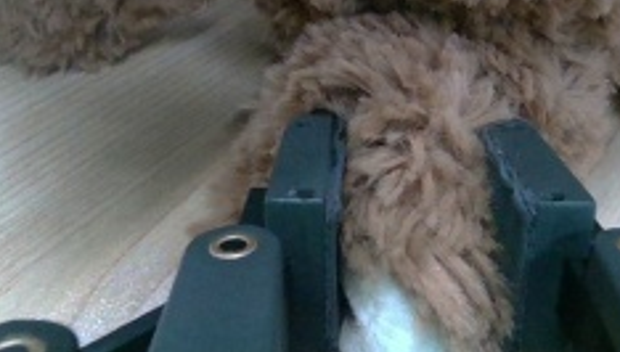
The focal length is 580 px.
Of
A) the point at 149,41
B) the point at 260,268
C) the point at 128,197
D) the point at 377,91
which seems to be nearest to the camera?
the point at 260,268

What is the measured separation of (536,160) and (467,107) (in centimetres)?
1.6

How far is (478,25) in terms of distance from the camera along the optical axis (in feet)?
0.33

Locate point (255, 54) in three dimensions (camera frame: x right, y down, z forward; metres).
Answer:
(-0.015, -0.036, 0.170)

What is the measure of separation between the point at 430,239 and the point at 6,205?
107 millimetres

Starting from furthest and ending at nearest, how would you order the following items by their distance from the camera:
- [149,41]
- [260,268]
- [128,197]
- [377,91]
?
[149,41], [128,197], [377,91], [260,268]

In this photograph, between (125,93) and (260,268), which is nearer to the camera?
(260,268)

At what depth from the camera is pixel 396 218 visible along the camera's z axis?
8.0cm

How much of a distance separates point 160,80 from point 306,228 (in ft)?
0.34

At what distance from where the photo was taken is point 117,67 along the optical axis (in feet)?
0.54

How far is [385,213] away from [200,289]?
0.03 meters

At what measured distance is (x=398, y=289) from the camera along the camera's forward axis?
7.7 centimetres

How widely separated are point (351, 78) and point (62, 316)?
0.08 meters

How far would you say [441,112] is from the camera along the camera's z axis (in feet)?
0.30

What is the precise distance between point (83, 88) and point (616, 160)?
146mm

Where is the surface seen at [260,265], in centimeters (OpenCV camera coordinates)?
(-0.6, 1.1, 6.9)

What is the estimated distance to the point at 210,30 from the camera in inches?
6.91

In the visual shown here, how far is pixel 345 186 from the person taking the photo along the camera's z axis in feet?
0.28

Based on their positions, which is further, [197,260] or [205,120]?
[205,120]

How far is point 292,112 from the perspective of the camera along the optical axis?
0.337ft

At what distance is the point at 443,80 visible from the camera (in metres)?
0.09

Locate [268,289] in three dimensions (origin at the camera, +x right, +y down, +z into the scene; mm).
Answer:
(-4, 13, 65)

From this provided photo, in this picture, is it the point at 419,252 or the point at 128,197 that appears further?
the point at 128,197
